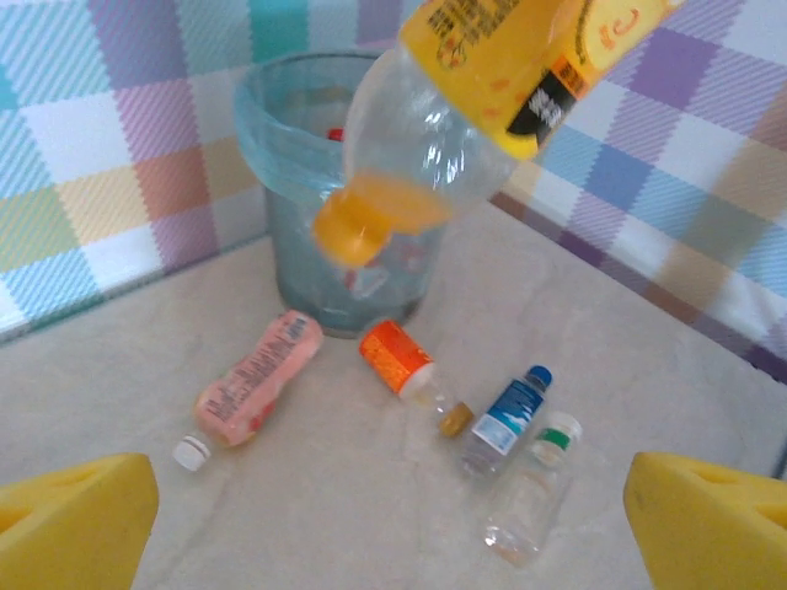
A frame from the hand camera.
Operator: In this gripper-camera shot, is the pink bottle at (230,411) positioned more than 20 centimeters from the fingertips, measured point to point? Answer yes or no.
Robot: yes
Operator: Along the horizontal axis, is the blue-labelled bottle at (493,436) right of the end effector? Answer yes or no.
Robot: yes
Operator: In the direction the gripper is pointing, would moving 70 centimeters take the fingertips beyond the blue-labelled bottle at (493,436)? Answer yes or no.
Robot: yes
